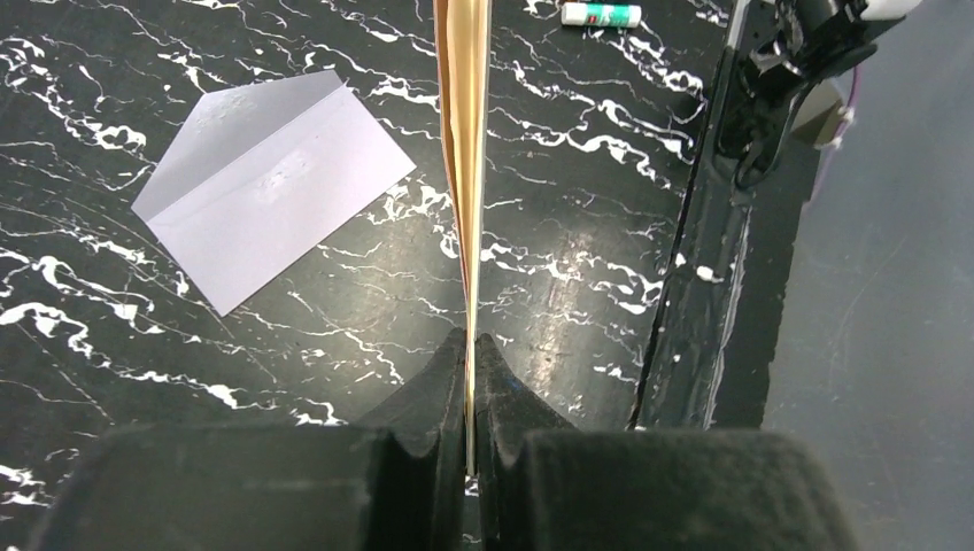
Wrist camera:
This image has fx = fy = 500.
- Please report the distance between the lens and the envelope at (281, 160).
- 0.458 meters
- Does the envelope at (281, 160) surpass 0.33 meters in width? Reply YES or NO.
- NO
